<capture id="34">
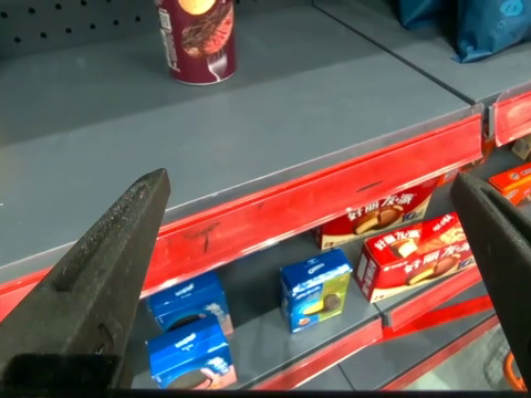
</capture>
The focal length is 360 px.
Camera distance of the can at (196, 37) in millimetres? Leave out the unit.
290
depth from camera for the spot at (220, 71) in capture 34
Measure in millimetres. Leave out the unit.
318
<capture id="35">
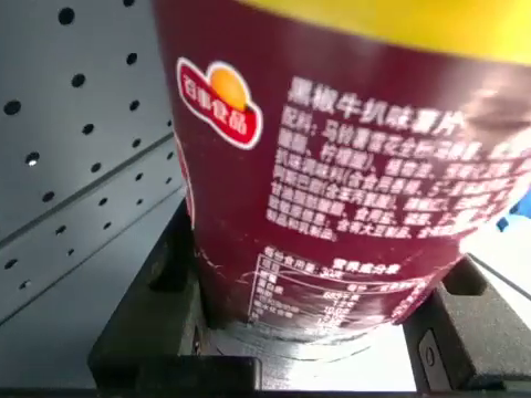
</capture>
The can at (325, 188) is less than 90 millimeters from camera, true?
yep
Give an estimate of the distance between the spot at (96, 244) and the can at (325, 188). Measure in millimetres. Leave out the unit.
195
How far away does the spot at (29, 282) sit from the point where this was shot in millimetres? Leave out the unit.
179
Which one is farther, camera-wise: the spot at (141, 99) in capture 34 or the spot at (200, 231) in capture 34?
spot at (141, 99) in capture 34
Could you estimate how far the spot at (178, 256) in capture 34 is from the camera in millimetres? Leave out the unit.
222
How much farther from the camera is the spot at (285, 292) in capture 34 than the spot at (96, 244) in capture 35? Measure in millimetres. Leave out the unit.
298
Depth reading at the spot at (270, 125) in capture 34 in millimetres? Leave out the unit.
280
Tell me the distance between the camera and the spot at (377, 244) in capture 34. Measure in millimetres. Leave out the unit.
554
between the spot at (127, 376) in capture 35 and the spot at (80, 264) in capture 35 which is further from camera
spot at (80, 264) in capture 35
